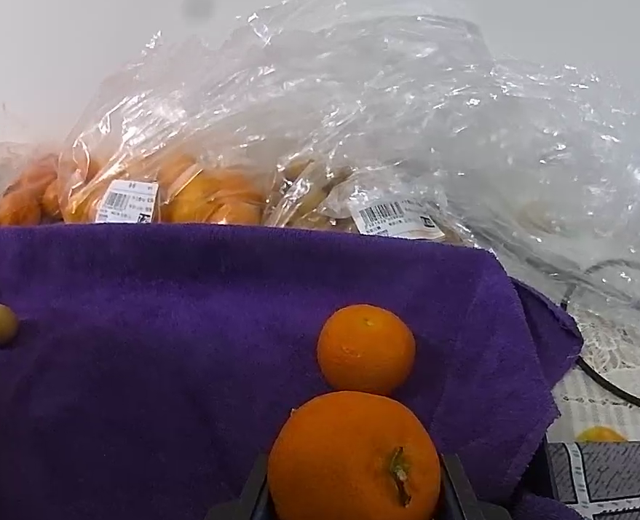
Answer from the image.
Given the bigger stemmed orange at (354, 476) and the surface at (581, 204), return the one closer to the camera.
the bigger stemmed orange at (354, 476)
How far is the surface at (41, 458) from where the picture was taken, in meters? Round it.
0.15 m
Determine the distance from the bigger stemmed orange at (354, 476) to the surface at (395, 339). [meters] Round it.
0.09 m
